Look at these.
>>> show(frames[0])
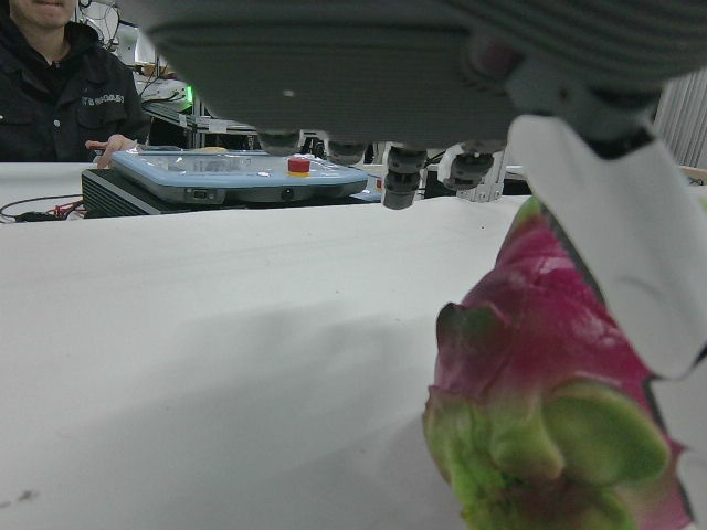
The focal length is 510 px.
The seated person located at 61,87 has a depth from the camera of 47.8 inches.
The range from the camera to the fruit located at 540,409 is 5.1 inches.
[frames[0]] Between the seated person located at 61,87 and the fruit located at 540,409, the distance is 54.8 inches.
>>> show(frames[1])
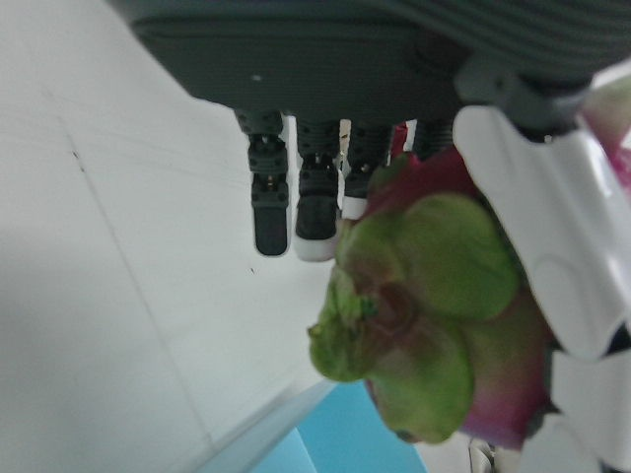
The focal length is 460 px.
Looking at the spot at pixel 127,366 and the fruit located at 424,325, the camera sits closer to the fruit located at 424,325.
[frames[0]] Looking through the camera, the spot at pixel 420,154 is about 6.9 inches away.
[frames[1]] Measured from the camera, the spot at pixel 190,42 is 3.3 inches away.
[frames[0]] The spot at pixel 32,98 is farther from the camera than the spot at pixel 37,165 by 7.0 inches.
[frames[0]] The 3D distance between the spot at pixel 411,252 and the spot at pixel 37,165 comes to 34.0 inches.
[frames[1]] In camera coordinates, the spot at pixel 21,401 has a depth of 9.6 inches.
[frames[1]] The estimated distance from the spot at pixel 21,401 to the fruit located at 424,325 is 9.6 inches.
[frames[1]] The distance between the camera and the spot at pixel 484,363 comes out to 3.6 inches.
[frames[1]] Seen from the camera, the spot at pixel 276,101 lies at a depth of 4.0 inches.
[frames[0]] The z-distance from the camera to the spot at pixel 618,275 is 3.0 inches.
